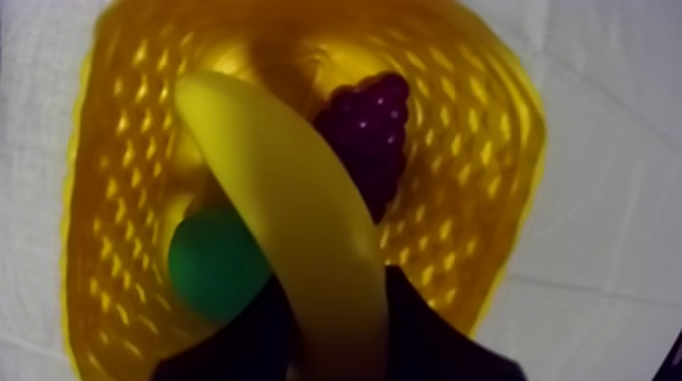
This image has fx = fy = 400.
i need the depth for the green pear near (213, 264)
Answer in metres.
0.174 metres.
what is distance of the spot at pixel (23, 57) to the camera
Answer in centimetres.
17.4 centimetres.
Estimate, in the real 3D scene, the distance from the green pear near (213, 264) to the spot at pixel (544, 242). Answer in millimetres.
245 millimetres.
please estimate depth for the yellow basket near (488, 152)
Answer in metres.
0.180 metres.
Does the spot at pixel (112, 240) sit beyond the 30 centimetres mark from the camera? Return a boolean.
False
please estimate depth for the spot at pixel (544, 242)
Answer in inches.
11.3 inches.
